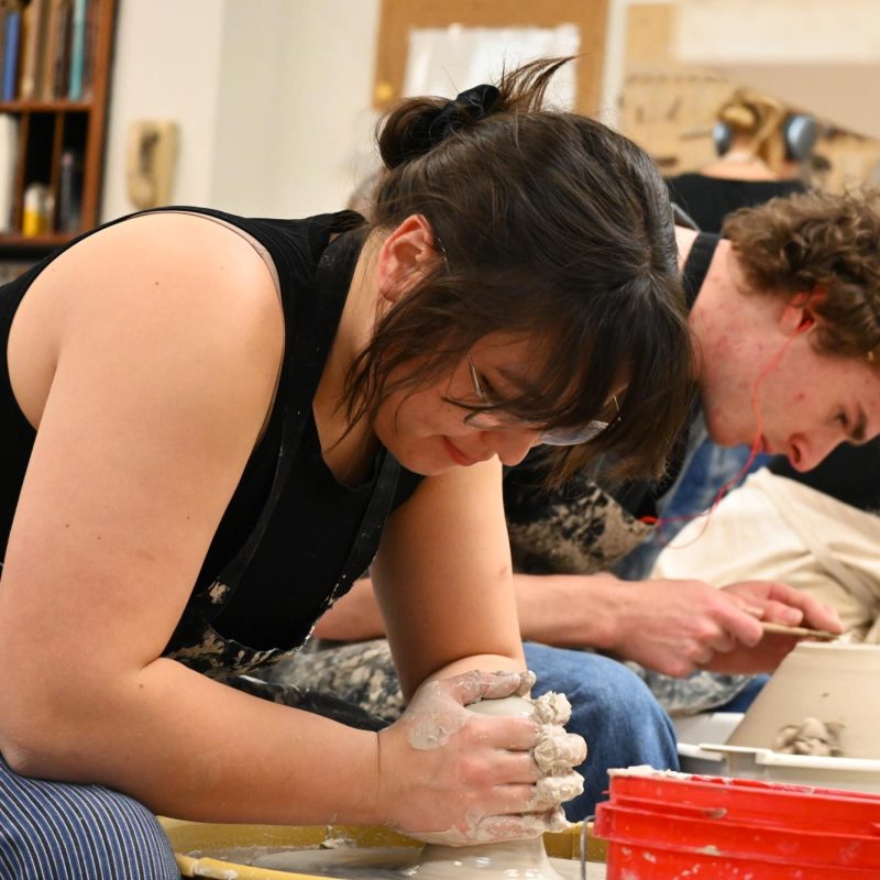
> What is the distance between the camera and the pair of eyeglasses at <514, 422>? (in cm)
around 157.8 cm
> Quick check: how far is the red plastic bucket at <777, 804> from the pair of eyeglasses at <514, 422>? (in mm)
around 308 mm
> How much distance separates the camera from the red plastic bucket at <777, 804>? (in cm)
around 149.0 cm
